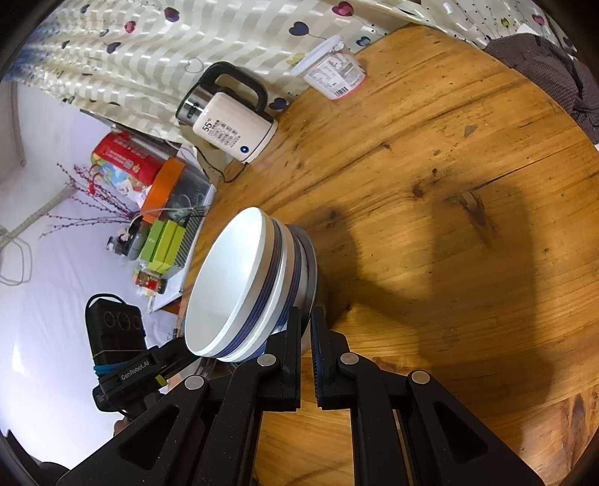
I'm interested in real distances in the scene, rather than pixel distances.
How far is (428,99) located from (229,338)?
28.3 centimetres

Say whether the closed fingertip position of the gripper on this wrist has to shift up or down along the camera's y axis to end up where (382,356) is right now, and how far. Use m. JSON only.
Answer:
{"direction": "down", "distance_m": 0.031}

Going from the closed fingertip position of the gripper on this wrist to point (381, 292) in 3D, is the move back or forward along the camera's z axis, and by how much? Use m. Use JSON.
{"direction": "forward", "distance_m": 0.026}

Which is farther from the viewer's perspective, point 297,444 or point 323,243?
point 323,243

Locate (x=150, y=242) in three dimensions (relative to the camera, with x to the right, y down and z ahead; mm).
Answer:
(-508, -41, 668)

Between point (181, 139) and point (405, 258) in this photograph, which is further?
point (181, 139)

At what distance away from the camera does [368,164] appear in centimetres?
21.5

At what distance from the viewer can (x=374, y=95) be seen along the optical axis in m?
0.255

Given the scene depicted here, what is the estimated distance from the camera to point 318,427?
0.140 m

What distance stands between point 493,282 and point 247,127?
0.542 metres

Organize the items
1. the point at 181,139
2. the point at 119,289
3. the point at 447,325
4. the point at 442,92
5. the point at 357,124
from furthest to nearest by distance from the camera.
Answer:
1. the point at 119,289
2. the point at 181,139
3. the point at 357,124
4. the point at 442,92
5. the point at 447,325

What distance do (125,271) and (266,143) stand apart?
3.716 ft

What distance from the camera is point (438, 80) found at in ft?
0.565

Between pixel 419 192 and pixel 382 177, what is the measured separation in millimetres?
46

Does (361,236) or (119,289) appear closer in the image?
(361,236)

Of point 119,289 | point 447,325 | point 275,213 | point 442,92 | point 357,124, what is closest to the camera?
point 447,325

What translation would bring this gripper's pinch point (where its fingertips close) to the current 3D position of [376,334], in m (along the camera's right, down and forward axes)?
(0.052, 0.018, 0.015)

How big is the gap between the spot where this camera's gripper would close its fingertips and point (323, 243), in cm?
10.6

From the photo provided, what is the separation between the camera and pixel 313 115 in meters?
0.379

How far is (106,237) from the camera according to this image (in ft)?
3.255

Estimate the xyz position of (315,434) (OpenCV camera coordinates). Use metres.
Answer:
(0.013, 0.141, 0.138)

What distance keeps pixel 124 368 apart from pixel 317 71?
441 millimetres

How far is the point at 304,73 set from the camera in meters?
0.285

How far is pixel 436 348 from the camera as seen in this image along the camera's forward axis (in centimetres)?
11.0

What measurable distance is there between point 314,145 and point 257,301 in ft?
0.922

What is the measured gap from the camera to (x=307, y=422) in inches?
5.88

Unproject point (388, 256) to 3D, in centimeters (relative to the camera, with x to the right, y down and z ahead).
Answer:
(6.6, 0.2, 16.1)
